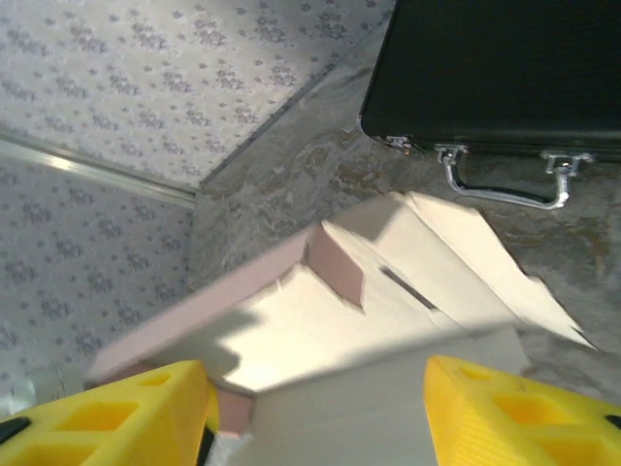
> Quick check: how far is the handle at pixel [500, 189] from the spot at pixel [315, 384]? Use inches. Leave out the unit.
8.5
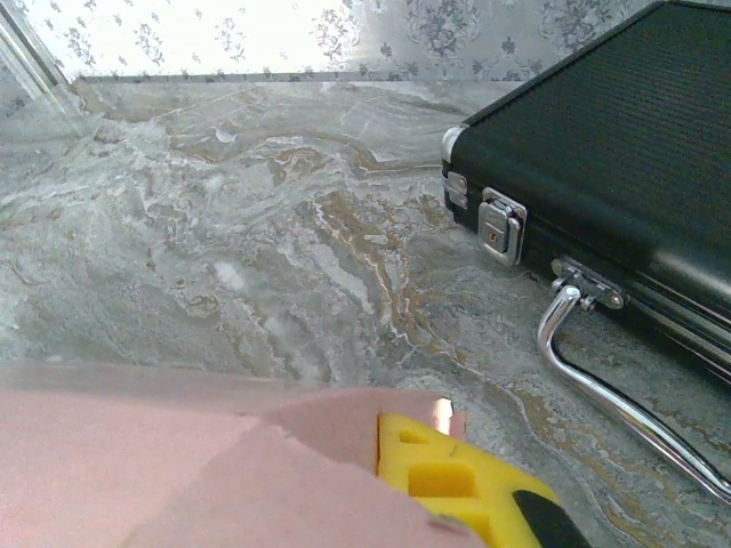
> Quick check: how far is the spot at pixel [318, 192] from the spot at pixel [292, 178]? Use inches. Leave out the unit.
1.2
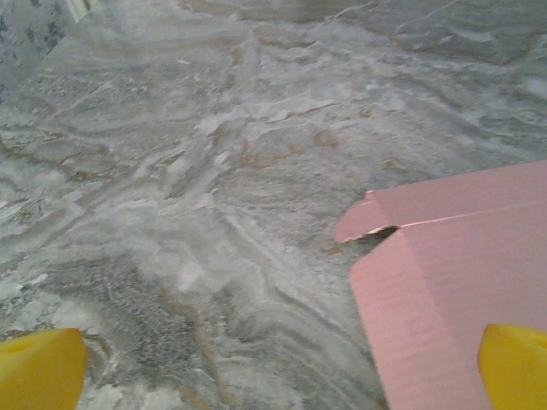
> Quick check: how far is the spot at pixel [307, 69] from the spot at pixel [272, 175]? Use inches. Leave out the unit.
4.0
